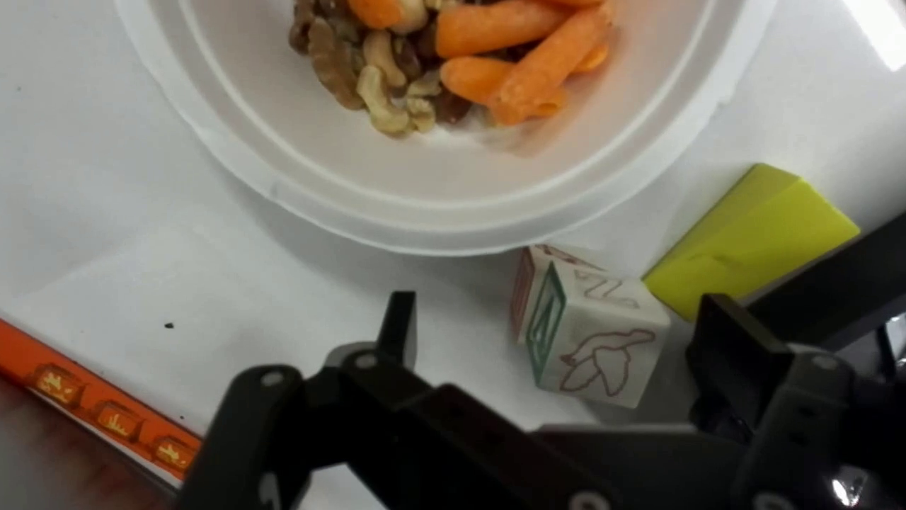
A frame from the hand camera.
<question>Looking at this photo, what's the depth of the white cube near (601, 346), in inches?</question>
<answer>5.6 inches, roughly.</answer>
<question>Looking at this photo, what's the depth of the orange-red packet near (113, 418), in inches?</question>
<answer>8.6 inches, roughly.</answer>
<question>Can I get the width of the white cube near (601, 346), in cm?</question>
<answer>About 4.6 centimeters.</answer>
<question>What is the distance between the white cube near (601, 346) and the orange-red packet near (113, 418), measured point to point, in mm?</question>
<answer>Estimated: 203 millimeters.</answer>
